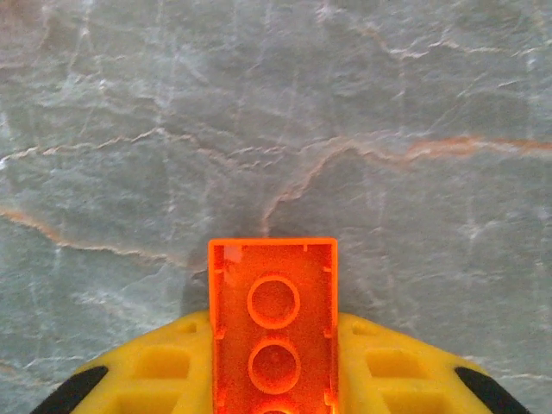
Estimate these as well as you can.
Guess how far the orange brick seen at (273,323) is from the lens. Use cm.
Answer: about 8.3 cm
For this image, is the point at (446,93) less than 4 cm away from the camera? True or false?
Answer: false
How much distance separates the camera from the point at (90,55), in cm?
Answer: about 10.2 cm
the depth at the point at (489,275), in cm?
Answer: about 9.7 cm
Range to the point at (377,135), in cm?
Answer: about 10.0 cm
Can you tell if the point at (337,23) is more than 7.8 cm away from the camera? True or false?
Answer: true
